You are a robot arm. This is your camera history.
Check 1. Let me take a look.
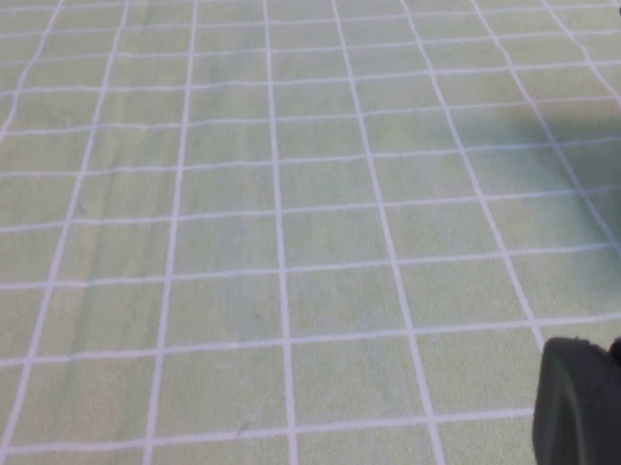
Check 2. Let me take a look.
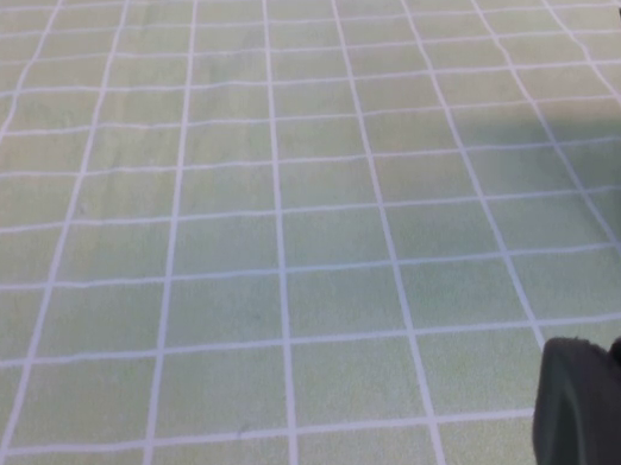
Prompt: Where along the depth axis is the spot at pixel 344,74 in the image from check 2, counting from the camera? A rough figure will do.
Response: It's about 0.44 meters away.

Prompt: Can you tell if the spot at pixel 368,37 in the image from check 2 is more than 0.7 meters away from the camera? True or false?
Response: False.

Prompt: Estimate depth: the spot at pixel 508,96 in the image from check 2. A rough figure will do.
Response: I'd estimate 0.41 meters.

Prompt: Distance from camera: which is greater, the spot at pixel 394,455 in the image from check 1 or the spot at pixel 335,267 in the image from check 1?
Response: The spot at pixel 335,267 in the image from check 1 is further away.

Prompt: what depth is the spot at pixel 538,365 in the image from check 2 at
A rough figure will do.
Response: It's roughly 0.28 meters from the lens.

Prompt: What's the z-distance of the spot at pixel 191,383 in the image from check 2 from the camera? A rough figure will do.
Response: Somewhere near 0.28 meters.

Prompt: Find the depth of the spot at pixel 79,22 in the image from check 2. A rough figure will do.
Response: Somewhere near 0.50 meters.

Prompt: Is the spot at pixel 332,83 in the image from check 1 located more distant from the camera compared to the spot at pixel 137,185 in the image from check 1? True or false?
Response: True.

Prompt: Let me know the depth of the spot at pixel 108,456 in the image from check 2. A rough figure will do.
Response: 0.26 meters, roughly.

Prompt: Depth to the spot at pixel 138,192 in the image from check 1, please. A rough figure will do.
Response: Somewhere near 0.36 meters.

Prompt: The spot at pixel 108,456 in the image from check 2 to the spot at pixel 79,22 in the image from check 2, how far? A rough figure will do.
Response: approx 0.34 meters

